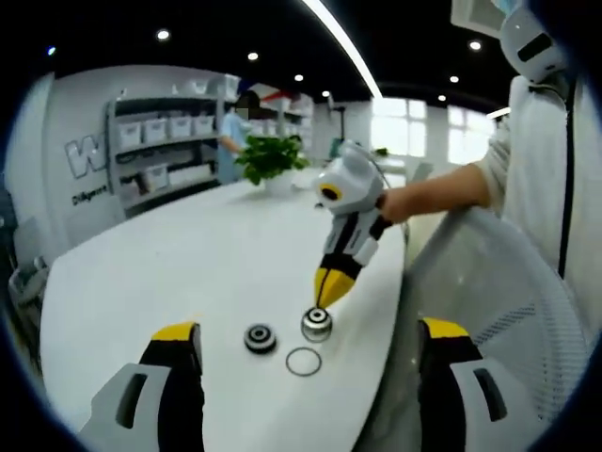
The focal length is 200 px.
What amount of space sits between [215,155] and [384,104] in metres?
4.379

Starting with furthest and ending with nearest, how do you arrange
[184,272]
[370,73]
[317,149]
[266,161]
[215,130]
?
[317,149] > [370,73] > [215,130] > [266,161] > [184,272]

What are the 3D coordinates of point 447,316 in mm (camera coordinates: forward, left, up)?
(196, -184, -111)

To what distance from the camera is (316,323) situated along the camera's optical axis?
23.4 centimetres

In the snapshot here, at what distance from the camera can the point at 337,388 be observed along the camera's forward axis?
0.176 meters

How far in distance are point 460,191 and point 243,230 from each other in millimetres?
566

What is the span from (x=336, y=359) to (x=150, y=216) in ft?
3.379

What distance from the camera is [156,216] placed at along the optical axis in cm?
77.1

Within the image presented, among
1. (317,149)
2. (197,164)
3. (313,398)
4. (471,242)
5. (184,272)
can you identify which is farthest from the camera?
(317,149)

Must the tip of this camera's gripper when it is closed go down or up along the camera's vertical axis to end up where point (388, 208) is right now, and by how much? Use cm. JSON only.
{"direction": "up", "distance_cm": 9.1}

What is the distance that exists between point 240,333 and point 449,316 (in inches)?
11.33

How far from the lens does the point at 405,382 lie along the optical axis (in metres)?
0.167

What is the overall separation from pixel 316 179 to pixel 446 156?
18.023 feet

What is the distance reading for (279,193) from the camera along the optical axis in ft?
3.145

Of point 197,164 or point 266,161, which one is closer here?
point 266,161

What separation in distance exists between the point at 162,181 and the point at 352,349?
2.556 metres

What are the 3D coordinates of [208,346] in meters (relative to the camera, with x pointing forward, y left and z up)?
(0.224, 0.137, -0.161)

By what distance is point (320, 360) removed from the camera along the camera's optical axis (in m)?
0.215

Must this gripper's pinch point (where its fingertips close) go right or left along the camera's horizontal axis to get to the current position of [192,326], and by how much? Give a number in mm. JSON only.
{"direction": "left", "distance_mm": 66}

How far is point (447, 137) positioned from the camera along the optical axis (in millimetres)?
3775

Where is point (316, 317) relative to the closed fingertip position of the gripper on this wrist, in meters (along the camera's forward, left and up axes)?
(0.123, -0.010, -0.051)

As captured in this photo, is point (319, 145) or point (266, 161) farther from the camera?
point (319, 145)

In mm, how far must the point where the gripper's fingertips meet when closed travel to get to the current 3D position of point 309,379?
137

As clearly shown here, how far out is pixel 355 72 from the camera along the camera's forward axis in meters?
3.418

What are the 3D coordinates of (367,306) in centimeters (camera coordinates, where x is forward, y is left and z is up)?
(30.1, -10.0, -12.3)

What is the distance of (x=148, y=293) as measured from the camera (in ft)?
0.997

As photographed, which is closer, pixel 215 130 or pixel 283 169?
pixel 283 169
